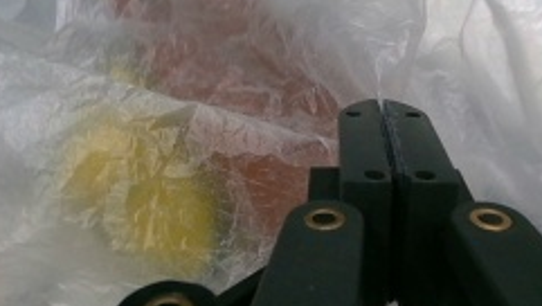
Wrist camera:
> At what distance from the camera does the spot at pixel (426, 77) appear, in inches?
8.2 in
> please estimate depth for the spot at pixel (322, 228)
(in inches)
2.9 in
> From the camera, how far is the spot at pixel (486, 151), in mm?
185 mm
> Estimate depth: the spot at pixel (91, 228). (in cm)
19.0 cm
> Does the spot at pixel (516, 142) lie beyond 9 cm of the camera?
Yes
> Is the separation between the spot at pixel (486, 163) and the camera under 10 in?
Yes
